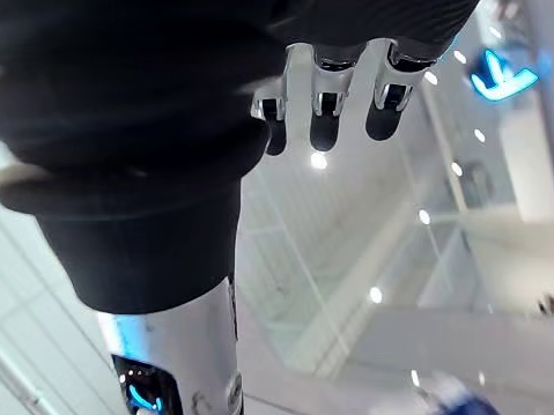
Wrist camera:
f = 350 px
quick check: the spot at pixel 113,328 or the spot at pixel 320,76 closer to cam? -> the spot at pixel 113,328
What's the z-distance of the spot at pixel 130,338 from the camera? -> ~7.1cm
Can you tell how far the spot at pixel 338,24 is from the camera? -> ~7.5cm
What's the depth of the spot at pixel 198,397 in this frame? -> ~8.2cm
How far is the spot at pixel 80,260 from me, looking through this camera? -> ~6.4cm
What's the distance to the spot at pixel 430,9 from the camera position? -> ~7.3cm
